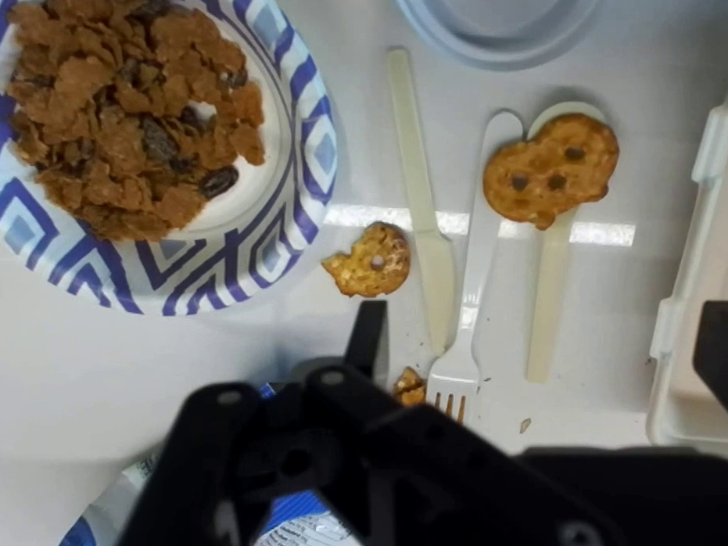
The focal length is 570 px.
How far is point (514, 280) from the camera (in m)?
0.284
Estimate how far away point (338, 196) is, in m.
0.267
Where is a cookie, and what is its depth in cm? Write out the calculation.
Position in the image: (548, 173)
Edge pixels: (491, 205), (616, 138)
Size in the image = √((616 − 491)² + (205 − 138)²) = 142 px
True size ≈ 6.1 cm
Depth = focal length × true size ÷ size in the image = 570 × 6.1 ÷ 142 = 24.5 cm
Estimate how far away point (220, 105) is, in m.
0.242
